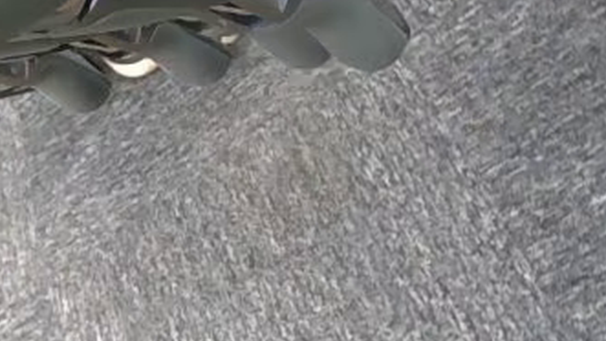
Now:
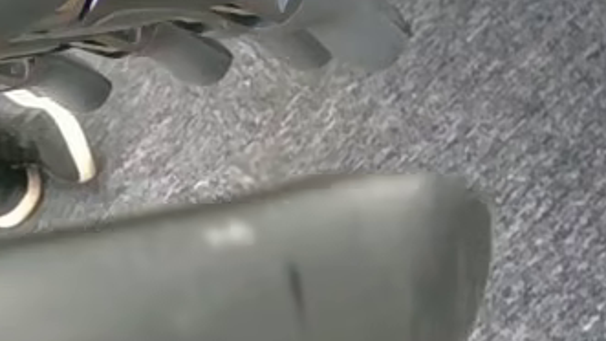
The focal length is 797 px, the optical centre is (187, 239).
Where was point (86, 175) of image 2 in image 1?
hidden
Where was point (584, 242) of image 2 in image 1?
out of view
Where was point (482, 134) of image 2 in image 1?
out of view
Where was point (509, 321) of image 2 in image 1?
out of view
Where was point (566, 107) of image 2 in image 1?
out of view
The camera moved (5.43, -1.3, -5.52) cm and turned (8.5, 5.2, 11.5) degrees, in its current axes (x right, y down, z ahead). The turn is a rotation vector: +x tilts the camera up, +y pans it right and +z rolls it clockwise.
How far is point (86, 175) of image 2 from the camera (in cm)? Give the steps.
In image 1: hidden, so can't triangulate
Estimated depth ≈ 98.1 cm
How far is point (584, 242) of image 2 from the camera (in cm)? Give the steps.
In image 1: out of view, so can't triangulate
Estimated depth ≈ 65.0 cm
